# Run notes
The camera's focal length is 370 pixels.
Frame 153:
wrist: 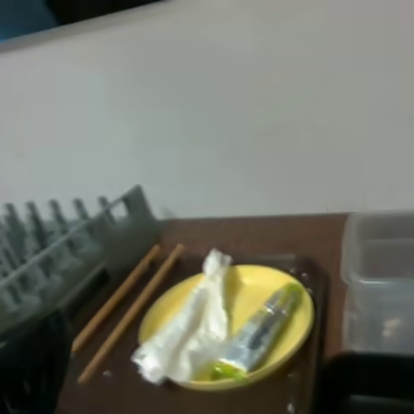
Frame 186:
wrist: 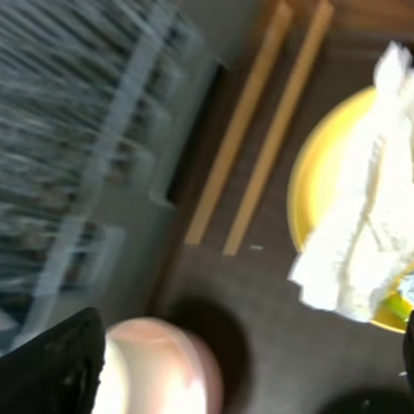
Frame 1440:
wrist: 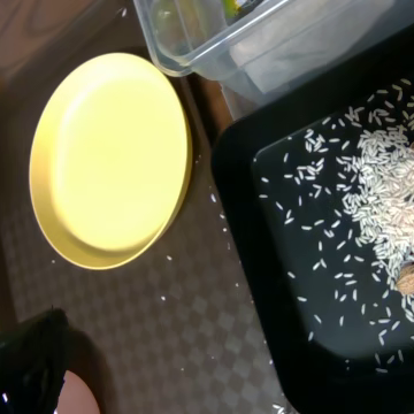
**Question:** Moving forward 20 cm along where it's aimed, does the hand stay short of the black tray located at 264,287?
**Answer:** nope

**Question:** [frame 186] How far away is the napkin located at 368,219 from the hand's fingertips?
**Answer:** ~20.2 cm

